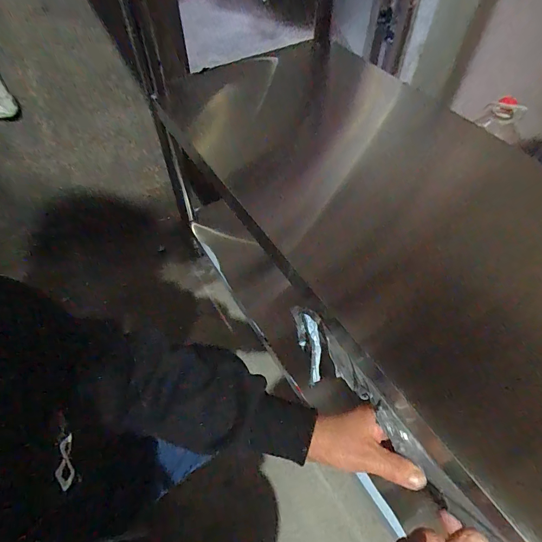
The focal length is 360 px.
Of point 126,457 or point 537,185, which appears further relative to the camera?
point 537,185

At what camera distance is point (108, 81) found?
704mm

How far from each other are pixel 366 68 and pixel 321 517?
1.231 meters

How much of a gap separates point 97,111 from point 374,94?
882 mm

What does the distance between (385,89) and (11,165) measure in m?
1.072

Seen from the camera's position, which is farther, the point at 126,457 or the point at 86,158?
the point at 86,158

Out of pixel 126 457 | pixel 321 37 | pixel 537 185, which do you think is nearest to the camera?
pixel 126 457

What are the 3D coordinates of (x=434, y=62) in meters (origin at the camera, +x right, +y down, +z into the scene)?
(0.480, -0.614, 1.044)

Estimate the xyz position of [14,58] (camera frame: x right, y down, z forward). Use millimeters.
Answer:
(-451, -375, 626)

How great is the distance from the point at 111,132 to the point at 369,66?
32.90 inches

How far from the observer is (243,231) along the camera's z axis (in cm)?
110.0

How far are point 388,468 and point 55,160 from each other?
0.867 meters

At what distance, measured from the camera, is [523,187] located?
61.9 centimetres

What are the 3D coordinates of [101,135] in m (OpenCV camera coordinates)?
(-0.379, -0.303, 0.795)

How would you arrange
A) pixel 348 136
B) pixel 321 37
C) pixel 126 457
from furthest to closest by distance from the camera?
pixel 348 136
pixel 321 37
pixel 126 457

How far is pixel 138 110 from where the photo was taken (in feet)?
2.545

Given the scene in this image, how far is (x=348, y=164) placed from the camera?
55.22 inches

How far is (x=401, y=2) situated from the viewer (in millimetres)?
993

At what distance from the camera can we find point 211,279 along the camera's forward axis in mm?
924

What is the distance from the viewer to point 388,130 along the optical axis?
48.85 inches

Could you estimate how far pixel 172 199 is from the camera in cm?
94.6

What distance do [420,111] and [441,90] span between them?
3.25 inches

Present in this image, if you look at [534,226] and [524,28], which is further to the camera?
[524,28]
